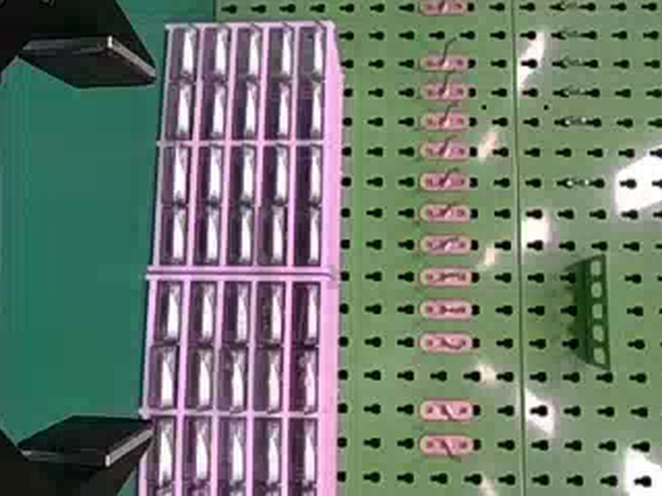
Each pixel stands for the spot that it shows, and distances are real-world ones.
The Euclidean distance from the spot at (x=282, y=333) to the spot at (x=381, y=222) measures 25.4 cm.
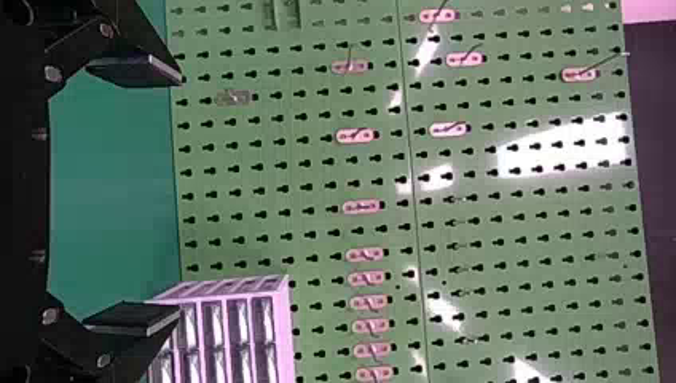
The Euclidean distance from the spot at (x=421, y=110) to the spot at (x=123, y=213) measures 60.3 cm.
